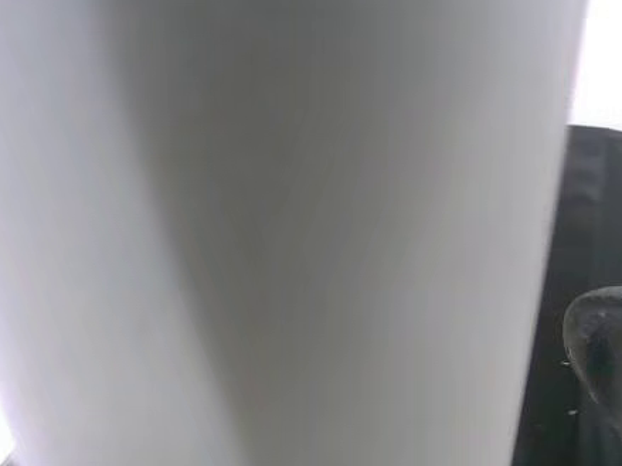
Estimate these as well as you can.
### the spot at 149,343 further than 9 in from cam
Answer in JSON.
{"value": false}

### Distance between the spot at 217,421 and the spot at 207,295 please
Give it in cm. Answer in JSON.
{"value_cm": 2.6}

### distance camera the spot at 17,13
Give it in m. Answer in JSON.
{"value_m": 0.113}

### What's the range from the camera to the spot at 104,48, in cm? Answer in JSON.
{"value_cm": 11.8}

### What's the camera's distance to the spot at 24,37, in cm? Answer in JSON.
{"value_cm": 11.5}

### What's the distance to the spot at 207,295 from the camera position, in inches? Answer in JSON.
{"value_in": 3.9}

